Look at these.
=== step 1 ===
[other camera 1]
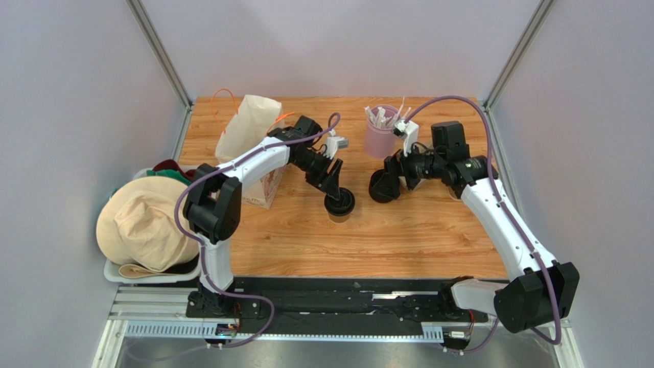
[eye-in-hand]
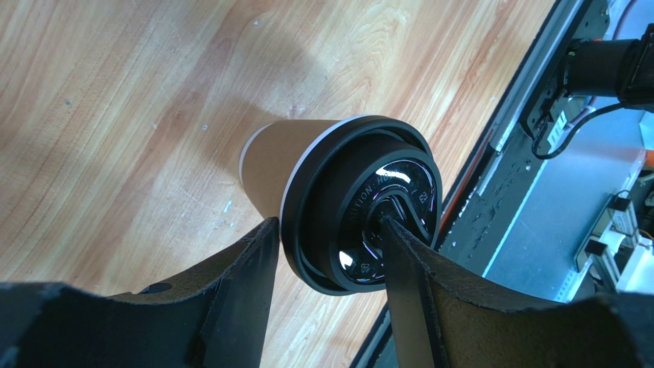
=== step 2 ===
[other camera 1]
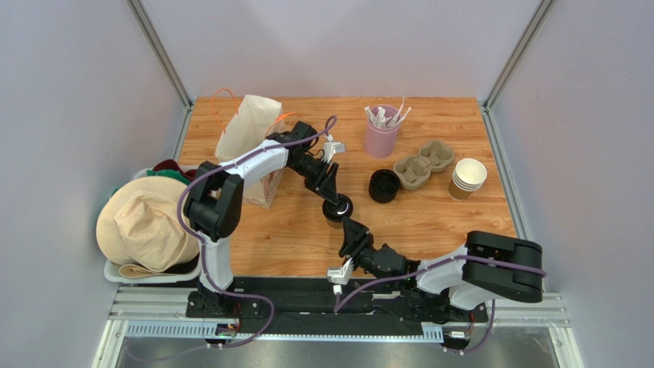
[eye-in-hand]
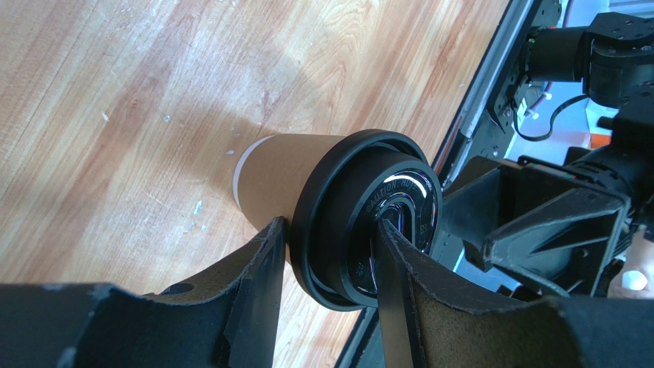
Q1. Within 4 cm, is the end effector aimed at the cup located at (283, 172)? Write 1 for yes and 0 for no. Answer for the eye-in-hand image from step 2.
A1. 1

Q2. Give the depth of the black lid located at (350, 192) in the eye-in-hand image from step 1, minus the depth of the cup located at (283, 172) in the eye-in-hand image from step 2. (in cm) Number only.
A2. -3.0

